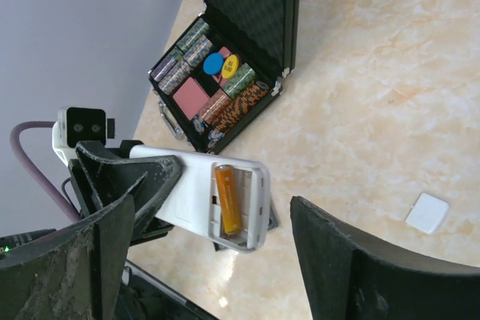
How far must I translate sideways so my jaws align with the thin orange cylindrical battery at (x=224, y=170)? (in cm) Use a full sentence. The lateral shift required before the jaws line up with the thin orange cylindrical battery is 0.7 centimetres to the right.
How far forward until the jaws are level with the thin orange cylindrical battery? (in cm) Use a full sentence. In the gripper's forward direction, the gap from the tips to the thin orange cylindrical battery measures 2.3 centimetres.
